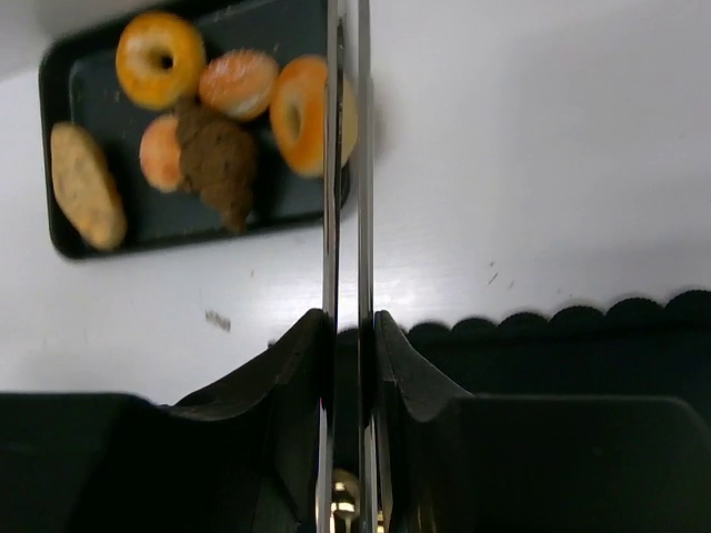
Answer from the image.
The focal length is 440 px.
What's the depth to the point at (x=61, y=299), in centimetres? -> about 48.5 cm
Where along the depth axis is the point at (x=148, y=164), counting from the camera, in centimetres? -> about 40.6 cm
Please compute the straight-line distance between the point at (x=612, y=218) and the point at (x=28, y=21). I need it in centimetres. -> about 56.8 cm
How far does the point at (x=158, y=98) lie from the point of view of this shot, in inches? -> about 16.0 in
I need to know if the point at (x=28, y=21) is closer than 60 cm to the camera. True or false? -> true
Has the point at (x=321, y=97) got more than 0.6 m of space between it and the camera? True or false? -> false
